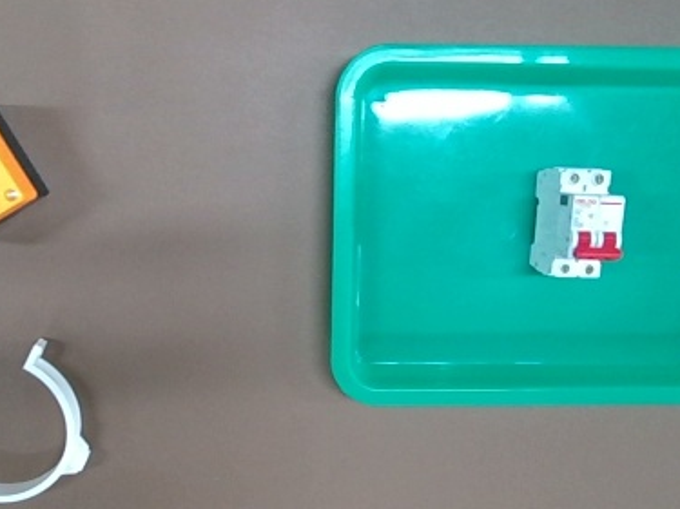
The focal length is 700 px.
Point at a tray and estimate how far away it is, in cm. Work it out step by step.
Pixel: (450, 259)
Edge pixels: (562, 405), (566, 48)
Span in pixels = √((566 - 562)² + (405 - 48)²) = 357 px
Physical span ≈ 26.4 cm
Depth = focal length × physical span / span in pixels = 700 × 26.4 / 357 = 51.8 cm
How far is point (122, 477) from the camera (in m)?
0.570
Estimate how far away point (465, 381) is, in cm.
54.0
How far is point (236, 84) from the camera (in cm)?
51.6
